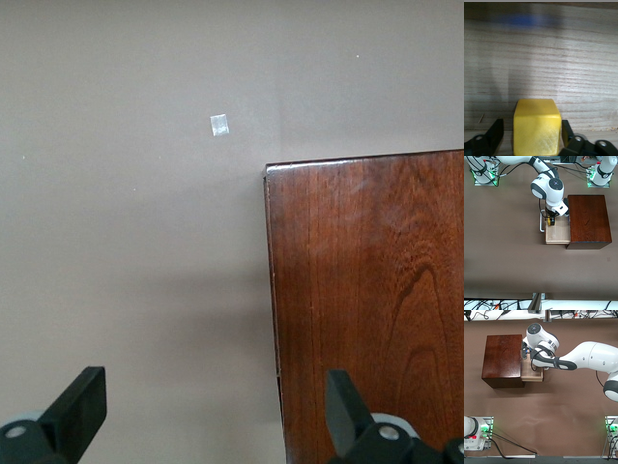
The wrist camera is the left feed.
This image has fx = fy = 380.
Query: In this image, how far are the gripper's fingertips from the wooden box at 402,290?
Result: 0.282 m
